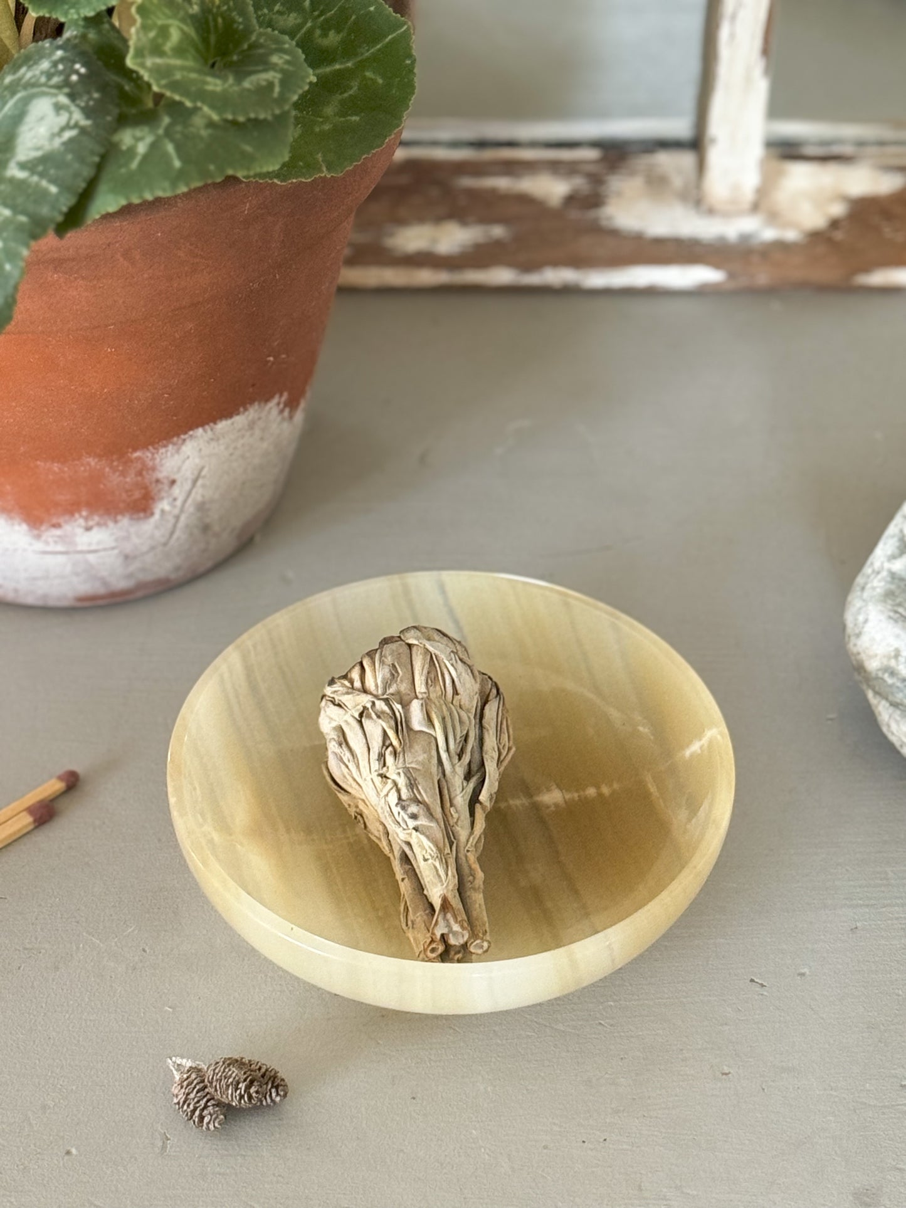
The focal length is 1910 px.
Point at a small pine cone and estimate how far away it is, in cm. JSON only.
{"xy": [244, 1082], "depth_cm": 33.4}
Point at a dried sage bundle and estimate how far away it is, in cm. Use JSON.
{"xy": [422, 777], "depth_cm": 34.4}
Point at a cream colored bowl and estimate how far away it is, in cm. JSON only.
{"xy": [550, 818], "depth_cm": 36.6}
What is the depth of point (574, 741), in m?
0.377
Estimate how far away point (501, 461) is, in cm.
49.3
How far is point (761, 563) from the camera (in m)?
0.457
